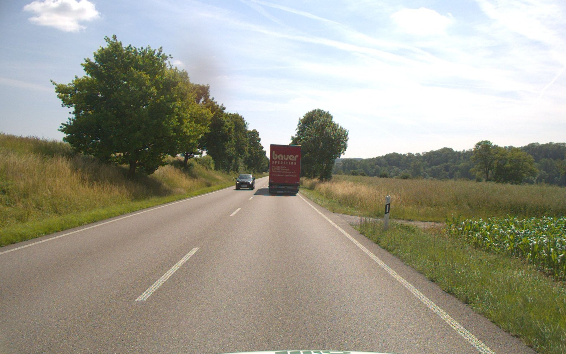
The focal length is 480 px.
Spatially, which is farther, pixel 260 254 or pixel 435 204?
pixel 435 204

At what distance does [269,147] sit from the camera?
125 feet

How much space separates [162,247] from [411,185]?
774 inches

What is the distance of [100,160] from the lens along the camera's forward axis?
3204 cm

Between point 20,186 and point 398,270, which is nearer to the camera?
point 398,270

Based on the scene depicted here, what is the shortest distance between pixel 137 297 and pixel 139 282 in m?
0.92

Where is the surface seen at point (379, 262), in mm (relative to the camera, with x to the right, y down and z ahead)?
(1642, 1513, 8497)

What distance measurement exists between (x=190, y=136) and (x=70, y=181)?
481 inches

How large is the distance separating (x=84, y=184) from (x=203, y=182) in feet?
91.2

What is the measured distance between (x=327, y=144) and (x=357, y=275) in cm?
5283

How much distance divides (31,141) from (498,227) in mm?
26934

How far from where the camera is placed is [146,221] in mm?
15336

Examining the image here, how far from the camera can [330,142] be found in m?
59.4

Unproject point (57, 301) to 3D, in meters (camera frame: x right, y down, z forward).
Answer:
(-2.74, 1.45, 5.69)

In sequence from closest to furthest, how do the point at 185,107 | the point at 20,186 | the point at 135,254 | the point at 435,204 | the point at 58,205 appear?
the point at 135,254 → the point at 20,186 → the point at 58,205 → the point at 435,204 → the point at 185,107

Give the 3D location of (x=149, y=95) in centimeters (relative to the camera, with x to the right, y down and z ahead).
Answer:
(-808, -436, 2780)

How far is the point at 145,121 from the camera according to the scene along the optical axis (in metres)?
27.2

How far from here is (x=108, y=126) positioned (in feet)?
90.0

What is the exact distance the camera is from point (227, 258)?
345 inches

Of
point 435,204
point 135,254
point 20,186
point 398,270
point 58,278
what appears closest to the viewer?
point 58,278

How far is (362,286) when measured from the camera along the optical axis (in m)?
6.66

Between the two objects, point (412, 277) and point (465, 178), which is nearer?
point (412, 277)

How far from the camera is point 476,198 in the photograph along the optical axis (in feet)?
76.5
